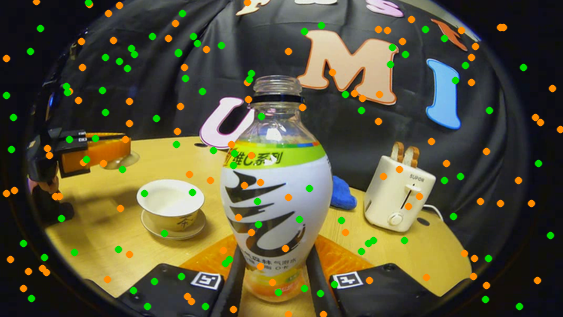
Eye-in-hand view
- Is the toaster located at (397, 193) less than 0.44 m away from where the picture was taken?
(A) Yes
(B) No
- A
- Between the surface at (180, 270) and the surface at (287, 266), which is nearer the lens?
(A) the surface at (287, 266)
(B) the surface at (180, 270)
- B
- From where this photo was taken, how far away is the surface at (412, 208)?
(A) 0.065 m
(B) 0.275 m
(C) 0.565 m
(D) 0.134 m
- B
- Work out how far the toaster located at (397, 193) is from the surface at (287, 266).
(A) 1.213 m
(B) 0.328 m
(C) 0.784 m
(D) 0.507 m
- B
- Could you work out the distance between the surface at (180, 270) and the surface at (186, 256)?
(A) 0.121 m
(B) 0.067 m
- A
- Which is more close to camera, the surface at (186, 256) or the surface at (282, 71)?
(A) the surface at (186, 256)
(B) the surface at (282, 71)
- A
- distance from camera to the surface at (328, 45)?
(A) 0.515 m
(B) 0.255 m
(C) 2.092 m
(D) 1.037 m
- A
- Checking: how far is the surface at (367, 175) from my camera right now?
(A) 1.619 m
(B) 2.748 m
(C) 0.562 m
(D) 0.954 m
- C
